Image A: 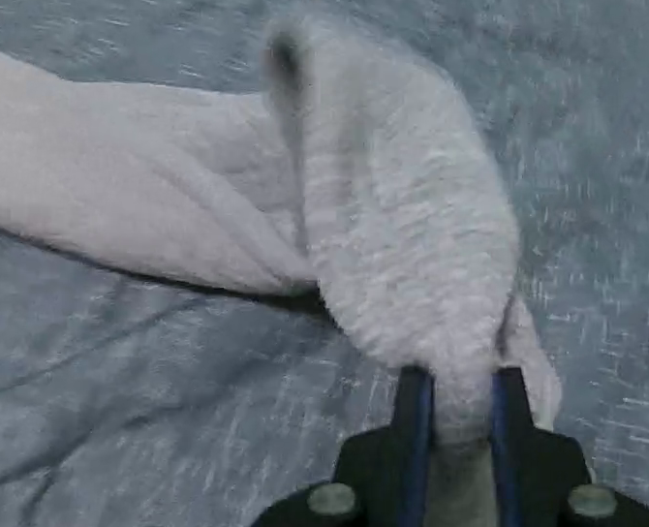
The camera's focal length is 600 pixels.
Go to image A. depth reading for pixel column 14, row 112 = 0.239 metres
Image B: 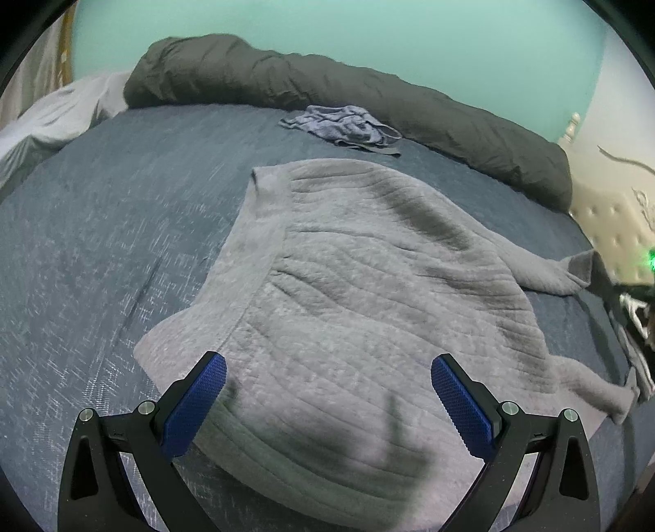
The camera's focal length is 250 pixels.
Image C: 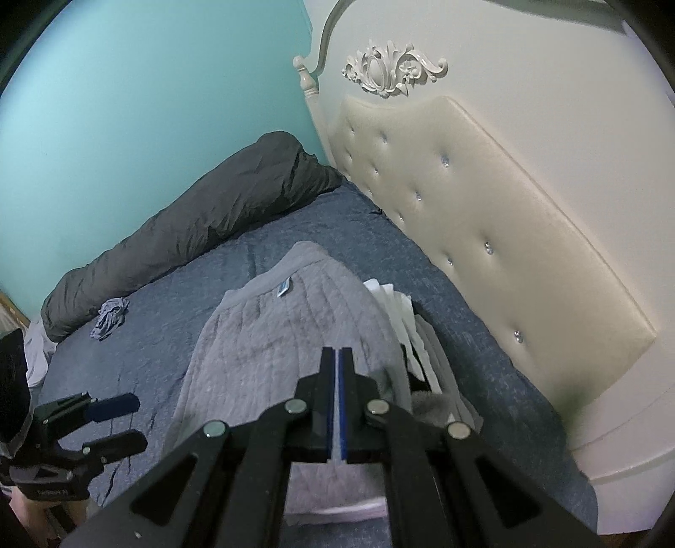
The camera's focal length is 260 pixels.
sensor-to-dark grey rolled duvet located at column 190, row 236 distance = 0.851 metres
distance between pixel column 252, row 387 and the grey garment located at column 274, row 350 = 0.034 metres
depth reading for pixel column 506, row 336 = 0.327 metres
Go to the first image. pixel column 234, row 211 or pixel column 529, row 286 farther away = Pixel column 529, row 286
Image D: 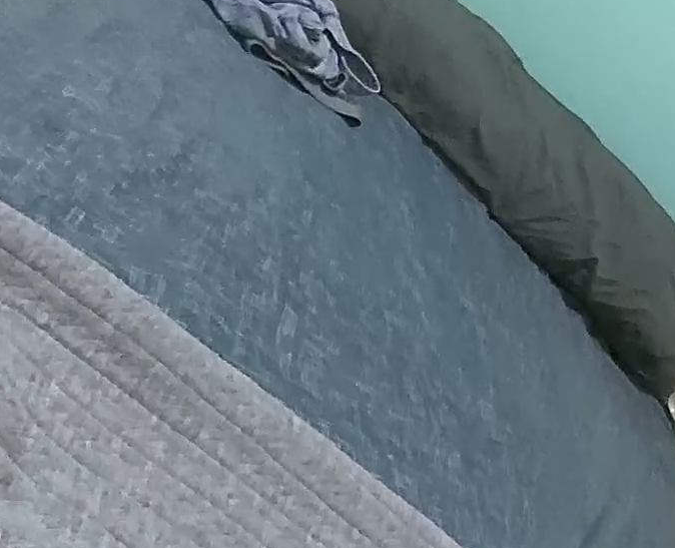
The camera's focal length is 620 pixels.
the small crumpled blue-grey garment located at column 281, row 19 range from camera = 0.611 metres
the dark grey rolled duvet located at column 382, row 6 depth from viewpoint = 0.791 metres
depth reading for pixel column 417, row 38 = 0.831 metres
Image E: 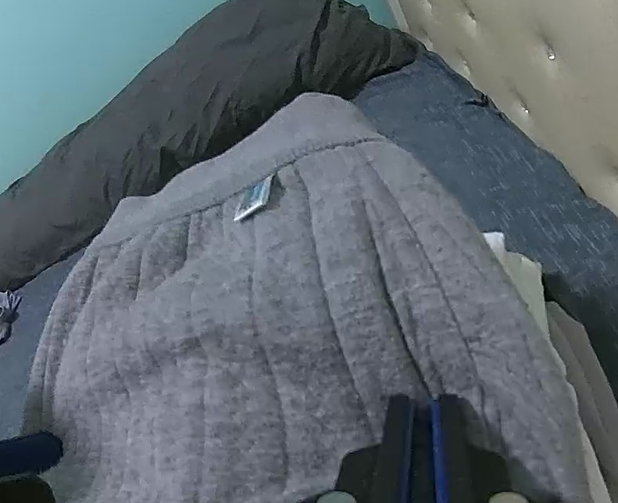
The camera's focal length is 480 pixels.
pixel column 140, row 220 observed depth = 0.237 metres
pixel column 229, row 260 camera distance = 0.187 metres
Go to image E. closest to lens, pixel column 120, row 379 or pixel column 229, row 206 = Pixel column 120, row 379
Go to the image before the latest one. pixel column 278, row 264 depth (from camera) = 0.378 metres
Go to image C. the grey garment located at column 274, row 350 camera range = 0.195 metres
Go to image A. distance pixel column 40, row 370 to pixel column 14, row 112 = 0.111 metres
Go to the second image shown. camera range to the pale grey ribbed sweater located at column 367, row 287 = 0.209 metres
